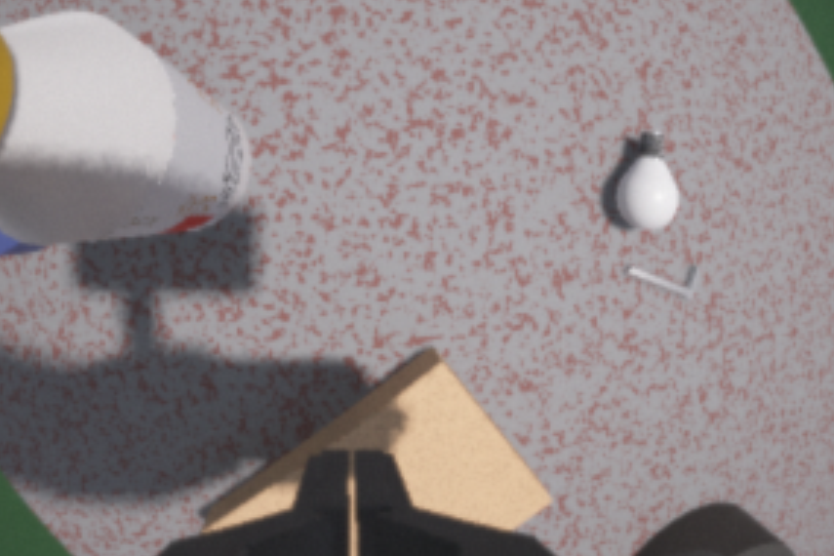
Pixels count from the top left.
Right or left: which way to slide the gripper toward the hex key seen at column 665, row 282? -> right
right shift needed to reach the bottle? True or false? -> false
How far off is the bottle from whoever took this picture? (Unit: cm) Digits only. -> 8.0
What is the distance between the camera and the hex key seen at column 665, row 282? (Unit: cm) Digits only. -> 20.2
Which do the jaws come closer to, the bulb or the box seen at column 428, row 452? -> box
What movement along the gripper's own three axes takes its tips to pixel column 141, row 337? (Unit: cm) Digits only. Use signs: + is left and up and forward. -> (9.2, 0.7, 10.5)
